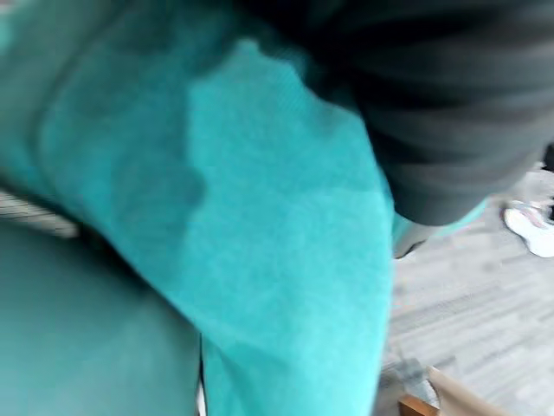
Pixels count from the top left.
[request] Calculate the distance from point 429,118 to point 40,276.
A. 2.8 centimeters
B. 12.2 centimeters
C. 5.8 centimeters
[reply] B
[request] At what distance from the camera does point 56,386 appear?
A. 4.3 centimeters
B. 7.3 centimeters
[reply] B
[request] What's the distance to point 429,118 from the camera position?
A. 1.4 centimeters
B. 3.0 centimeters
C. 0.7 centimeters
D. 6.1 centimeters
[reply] D
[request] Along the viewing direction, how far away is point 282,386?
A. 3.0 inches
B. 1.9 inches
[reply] A
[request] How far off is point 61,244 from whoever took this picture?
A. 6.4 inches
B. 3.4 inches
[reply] B
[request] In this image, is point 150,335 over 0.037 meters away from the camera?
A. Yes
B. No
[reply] A
